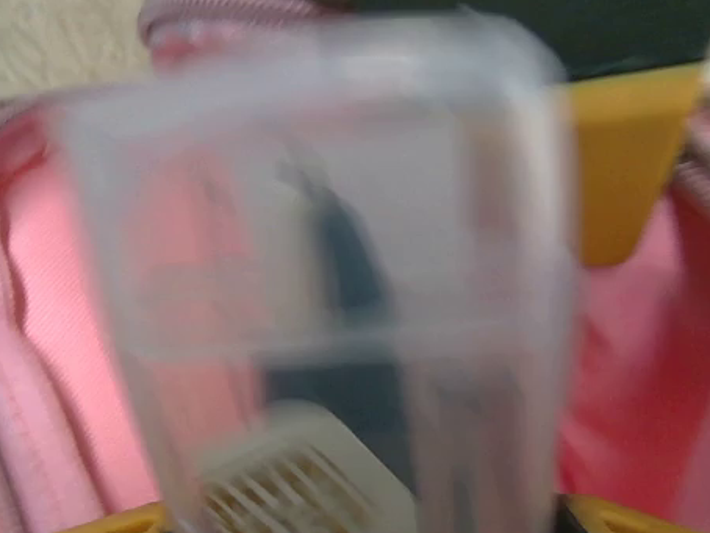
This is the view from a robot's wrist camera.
Operator: Find the distance between the point at [643, 49] and the camera.
Robot: 2.6 inches
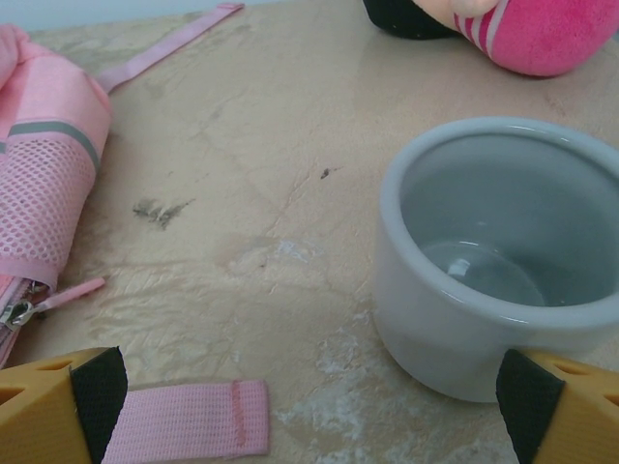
Operator: Find the distance between the point at [62, 52] and the camera.
Robot: 14.0 inches
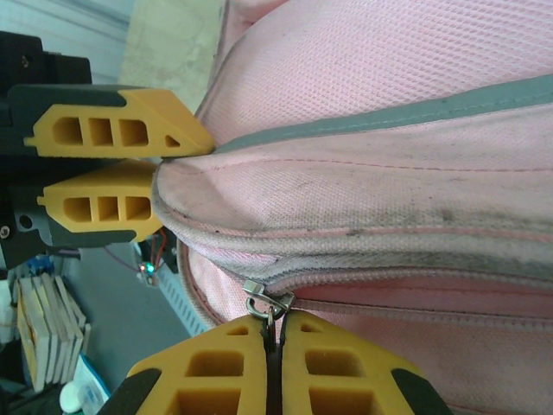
Operator: Find the distance between the point at [20, 185] and the camera.
Robot: 5.4 inches
